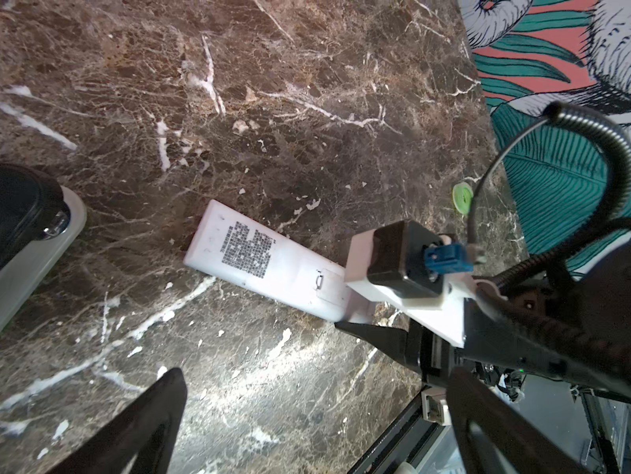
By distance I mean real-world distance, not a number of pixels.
The direct distance between the point at (504,348) and the point at (510,130) works out to 0.660 metres.
Depth-wise, of the point at (187,224) and the point at (510,130), the nearer is the point at (187,224).
The distance of the point at (299,354) from the point at (208,72) is about 0.259 metres.
In this image, the depth of the point at (512,114) is roughly 0.625 metres.
Between the point at (188,126) and the point at (504,348), the more distant from the lens is the point at (188,126).
The point at (299,354) appears at a camera distance of 0.255 metres.
The camera is separated from the point at (208,72) by 0.238 metres.
